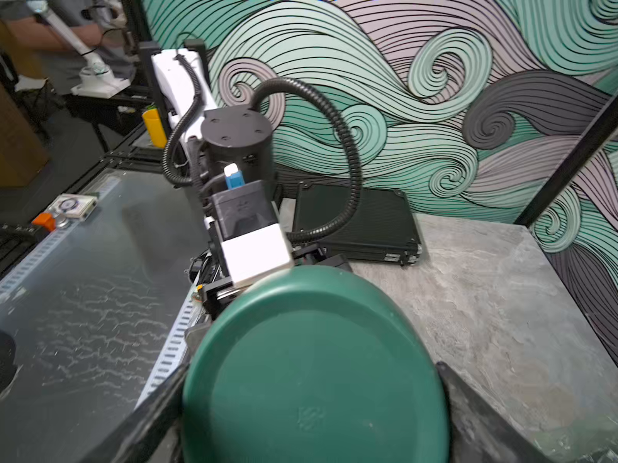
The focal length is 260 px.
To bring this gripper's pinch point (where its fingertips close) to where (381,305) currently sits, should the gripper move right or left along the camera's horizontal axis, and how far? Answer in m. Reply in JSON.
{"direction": "right", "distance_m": 0.022}

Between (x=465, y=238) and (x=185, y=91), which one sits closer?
(x=185, y=91)

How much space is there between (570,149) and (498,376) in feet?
1.76

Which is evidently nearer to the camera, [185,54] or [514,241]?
[185,54]

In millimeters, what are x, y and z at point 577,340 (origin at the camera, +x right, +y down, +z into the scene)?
(569, 217, 554)

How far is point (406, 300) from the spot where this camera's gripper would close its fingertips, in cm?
53.2

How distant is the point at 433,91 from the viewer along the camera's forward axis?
577 millimetres

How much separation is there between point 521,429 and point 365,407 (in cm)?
55.7

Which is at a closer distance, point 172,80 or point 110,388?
point 172,80

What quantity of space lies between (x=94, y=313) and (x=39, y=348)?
0.08 m

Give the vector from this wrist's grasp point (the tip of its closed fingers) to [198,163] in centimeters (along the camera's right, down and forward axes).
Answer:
(-9.4, -10.4, 12.4)

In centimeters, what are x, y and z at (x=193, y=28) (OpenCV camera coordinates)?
(-25.0, -41.1, 55.7)

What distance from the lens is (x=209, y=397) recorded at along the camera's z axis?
0.08 metres

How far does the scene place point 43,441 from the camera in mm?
366

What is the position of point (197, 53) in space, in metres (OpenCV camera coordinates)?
(-0.155, -0.231, 0.358)

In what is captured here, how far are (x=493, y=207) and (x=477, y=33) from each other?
439 mm

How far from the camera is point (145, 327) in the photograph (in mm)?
478

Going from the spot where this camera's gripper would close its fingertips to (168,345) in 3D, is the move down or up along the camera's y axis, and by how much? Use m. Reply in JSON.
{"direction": "down", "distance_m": 0.138}

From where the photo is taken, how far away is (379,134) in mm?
655

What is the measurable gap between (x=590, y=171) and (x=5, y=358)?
48.25 inches

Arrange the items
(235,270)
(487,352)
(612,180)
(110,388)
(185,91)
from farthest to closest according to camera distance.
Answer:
(612,180), (487,352), (110,388), (185,91), (235,270)

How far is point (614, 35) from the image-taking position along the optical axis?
48.1 cm

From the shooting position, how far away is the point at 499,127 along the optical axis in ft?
2.01

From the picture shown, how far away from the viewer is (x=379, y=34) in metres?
0.52

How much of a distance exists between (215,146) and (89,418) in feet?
1.47

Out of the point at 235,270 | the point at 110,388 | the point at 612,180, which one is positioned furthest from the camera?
the point at 612,180

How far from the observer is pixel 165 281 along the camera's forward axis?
1.777 feet
